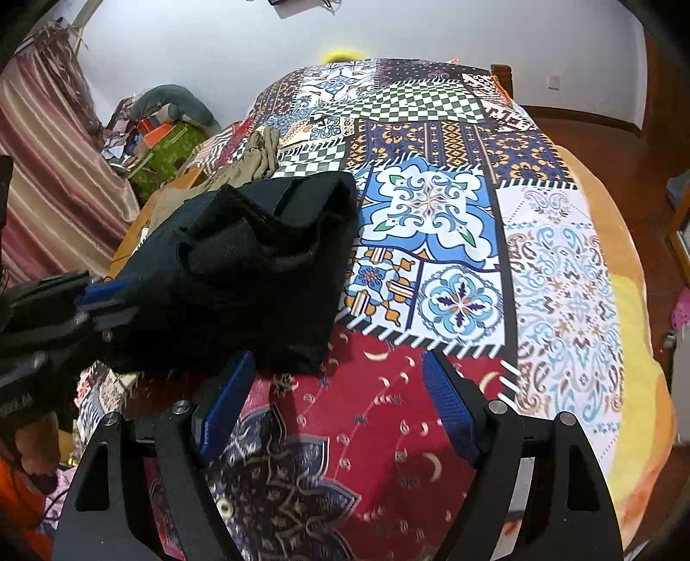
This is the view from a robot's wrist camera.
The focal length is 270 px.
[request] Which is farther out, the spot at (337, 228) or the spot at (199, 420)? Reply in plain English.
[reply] It would be the spot at (337, 228).
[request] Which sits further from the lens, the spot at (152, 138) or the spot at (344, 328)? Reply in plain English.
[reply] The spot at (152, 138), it's more distant.
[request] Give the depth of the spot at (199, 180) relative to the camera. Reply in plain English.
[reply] It's 75.1 centimetres away.
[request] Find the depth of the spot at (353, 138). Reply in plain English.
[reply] The depth is 32.1 centimetres.
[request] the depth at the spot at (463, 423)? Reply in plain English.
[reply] I'd say 6.9 centimetres.
